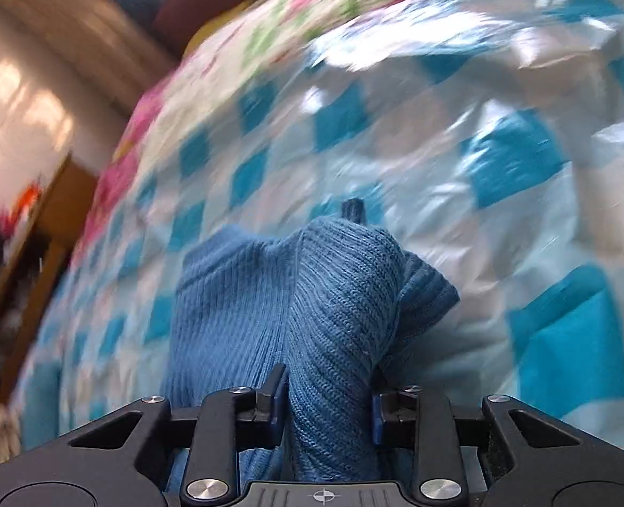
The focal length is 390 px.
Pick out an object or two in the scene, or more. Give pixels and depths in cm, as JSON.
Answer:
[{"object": "checked sheet", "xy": [538, 176], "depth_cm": 16.9}]

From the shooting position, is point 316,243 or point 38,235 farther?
point 38,235

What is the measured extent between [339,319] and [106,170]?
1056mm

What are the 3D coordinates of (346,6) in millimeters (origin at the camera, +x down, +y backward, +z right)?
(-289, -400, 38)

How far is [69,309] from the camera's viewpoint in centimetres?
63.6

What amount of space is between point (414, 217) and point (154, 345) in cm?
26.8

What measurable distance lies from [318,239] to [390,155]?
133mm

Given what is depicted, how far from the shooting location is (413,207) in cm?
21.9

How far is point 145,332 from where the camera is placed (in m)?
0.369

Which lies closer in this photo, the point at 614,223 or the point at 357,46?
the point at 614,223

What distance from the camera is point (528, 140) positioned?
0.182m

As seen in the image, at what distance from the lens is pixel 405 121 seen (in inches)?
10.10

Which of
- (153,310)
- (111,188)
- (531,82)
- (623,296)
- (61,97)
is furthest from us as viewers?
(61,97)

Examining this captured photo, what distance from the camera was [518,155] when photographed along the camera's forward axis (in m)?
0.183

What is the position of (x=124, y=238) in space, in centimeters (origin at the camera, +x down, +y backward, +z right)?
(-2.5, -54.3, -27.6)

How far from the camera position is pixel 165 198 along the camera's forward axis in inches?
19.32

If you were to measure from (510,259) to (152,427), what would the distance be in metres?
0.155

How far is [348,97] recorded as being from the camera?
310mm
